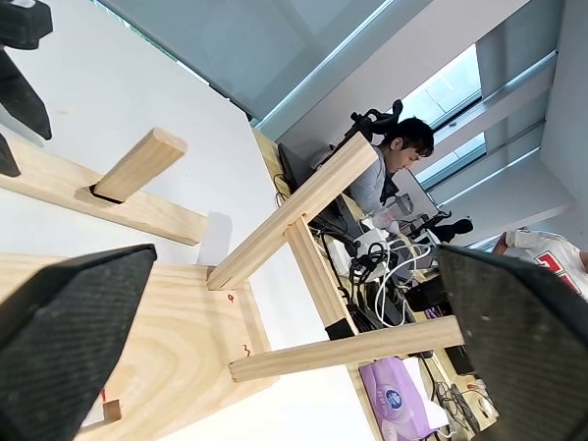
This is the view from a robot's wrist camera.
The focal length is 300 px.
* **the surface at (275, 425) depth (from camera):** 0.30 m.
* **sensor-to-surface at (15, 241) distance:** 0.22 m.
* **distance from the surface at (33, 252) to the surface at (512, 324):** 0.30 m.
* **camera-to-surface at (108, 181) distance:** 0.27 m.
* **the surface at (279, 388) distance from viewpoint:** 0.34 m.
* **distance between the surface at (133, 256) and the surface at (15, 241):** 0.22 m.
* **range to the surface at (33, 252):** 0.23 m.
